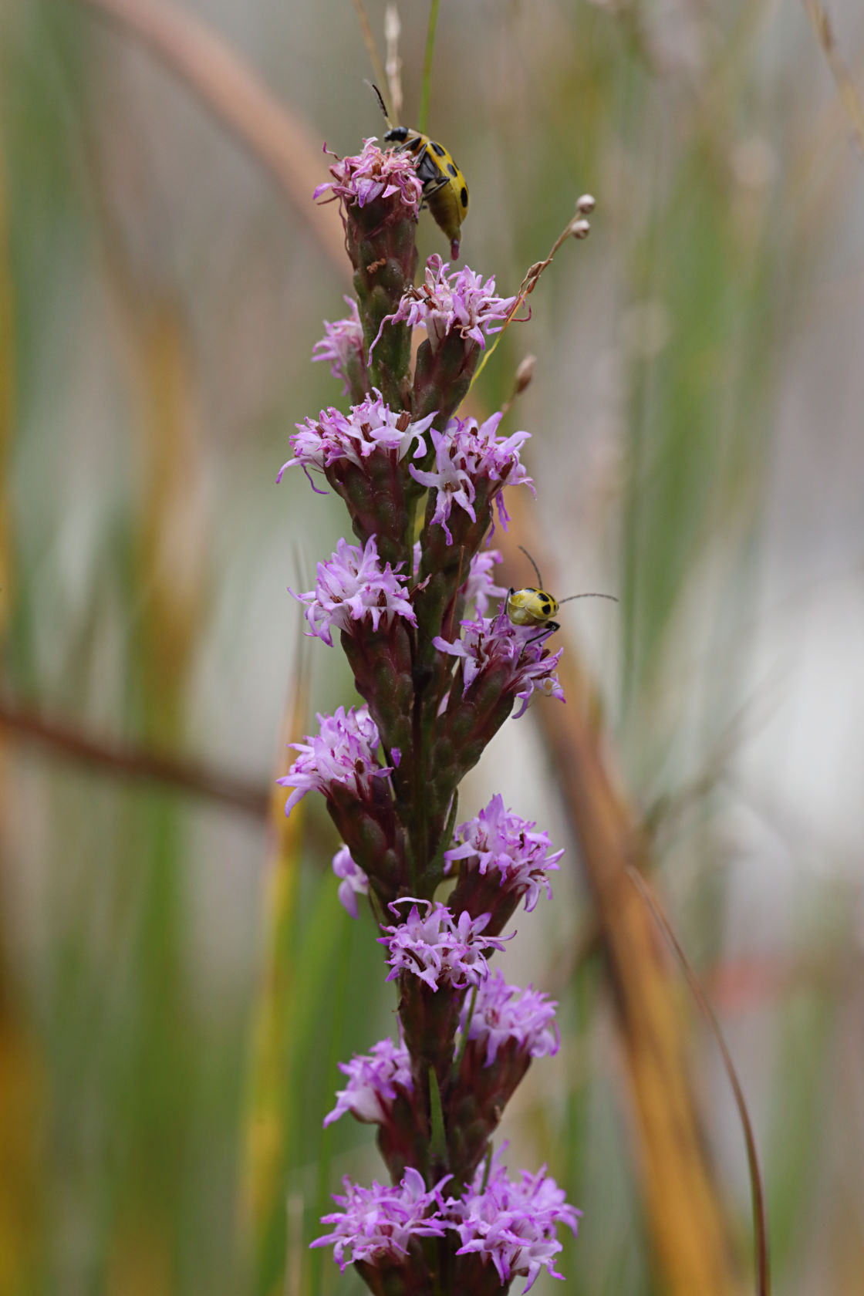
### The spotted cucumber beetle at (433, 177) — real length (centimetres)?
Maybe 1.5 centimetres.

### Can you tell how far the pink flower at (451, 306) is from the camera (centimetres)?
Looks like 12.7 centimetres.

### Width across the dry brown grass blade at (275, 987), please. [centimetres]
Probably around 0.3 centimetres.

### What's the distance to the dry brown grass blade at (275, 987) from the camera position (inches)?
It's roughly 6.4 inches from the lens.

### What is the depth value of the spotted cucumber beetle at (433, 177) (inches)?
Approximately 5.2 inches.

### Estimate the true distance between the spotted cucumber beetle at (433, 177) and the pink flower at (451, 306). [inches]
Close to 0.5 inches.

